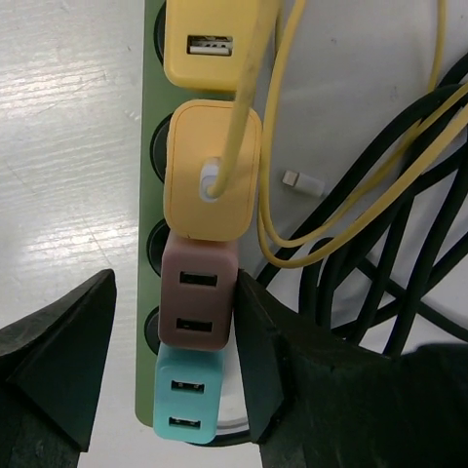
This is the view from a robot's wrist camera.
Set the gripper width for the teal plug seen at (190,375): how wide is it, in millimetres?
25 mm.
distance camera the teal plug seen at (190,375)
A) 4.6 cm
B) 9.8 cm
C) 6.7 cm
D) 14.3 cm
D
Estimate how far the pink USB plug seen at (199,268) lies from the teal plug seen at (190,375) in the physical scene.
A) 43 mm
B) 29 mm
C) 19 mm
A
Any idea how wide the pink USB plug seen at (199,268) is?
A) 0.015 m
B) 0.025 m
B
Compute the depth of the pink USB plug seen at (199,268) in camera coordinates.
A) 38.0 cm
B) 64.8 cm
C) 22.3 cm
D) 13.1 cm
D
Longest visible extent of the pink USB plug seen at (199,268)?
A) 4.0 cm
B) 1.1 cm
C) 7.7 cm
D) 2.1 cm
A
